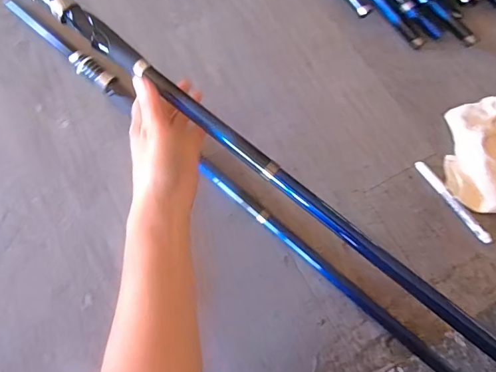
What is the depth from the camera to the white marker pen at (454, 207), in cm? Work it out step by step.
Opposite edges: (416, 162), (490, 244)
Physical size across the view ≈ 14.4 cm
Apparent size = sqrt((490 - 416)^2 + (244 - 162)^2) = 110 px
Focal length ≈ 390 px
Distance = focal length * physical size / apparent size = 390 * 14.4 / 110 = 51.1 cm
